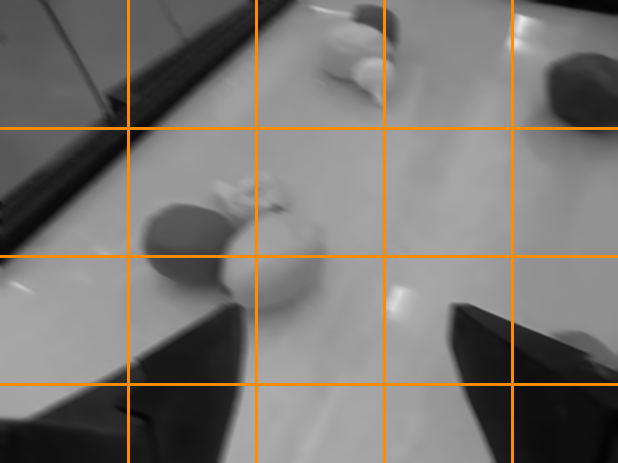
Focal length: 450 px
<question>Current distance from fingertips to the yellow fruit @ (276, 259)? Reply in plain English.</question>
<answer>14.9 centimeters in a straight line.</answer>
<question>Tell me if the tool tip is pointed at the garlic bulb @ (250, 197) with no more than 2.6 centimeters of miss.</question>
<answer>no</answer>
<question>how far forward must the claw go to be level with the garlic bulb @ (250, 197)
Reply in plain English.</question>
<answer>Around 18.8 centimeters forward.</answer>
